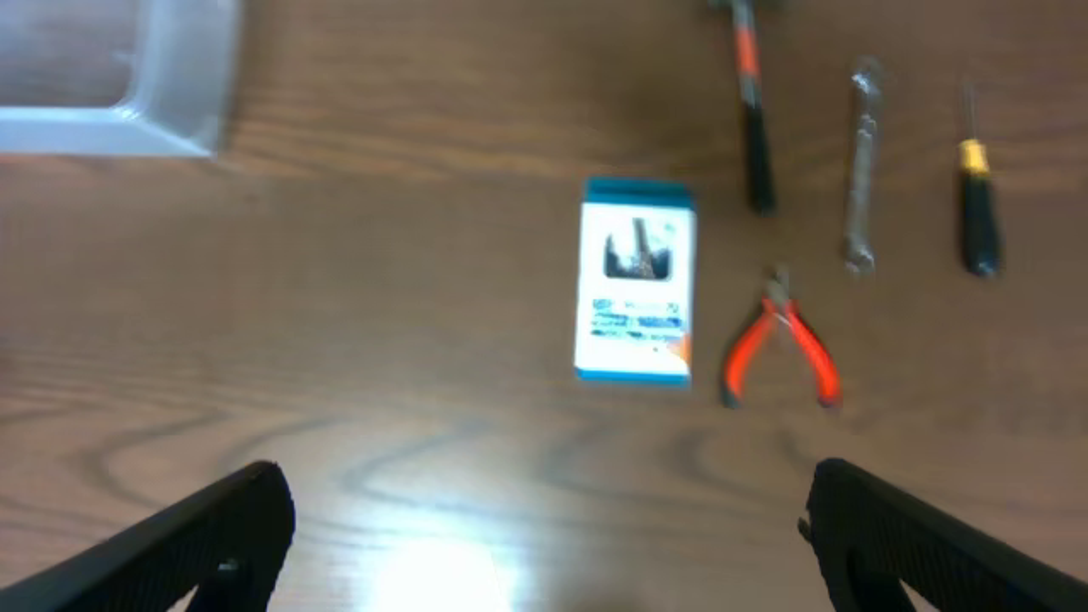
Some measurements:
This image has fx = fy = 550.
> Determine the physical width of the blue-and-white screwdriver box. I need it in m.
about 0.078 m
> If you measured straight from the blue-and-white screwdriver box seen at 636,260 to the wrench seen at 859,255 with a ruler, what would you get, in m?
about 0.166 m
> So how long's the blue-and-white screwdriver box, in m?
about 0.149 m
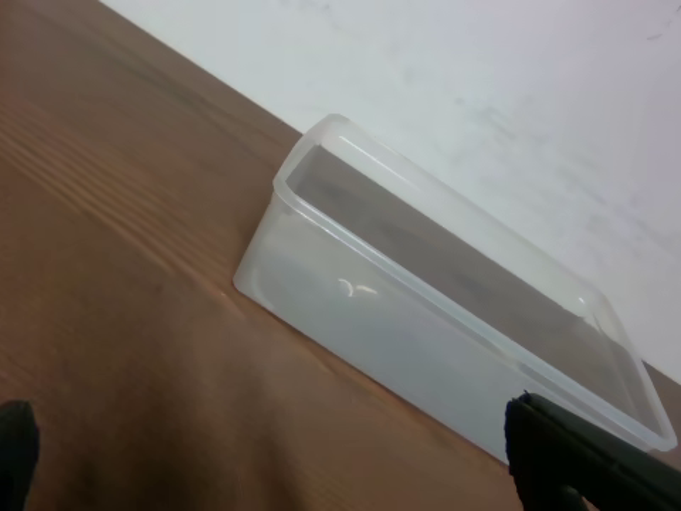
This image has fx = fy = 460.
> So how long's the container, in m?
about 0.295 m
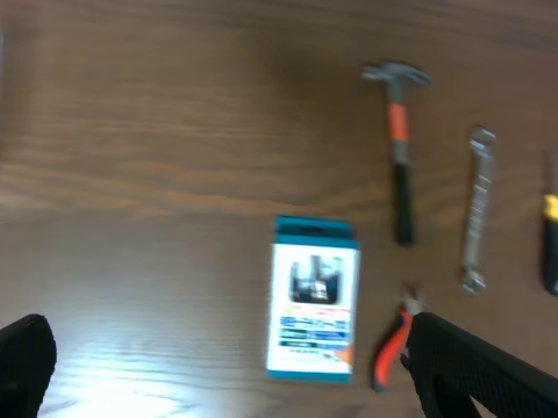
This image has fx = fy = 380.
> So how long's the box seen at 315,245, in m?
about 0.149 m
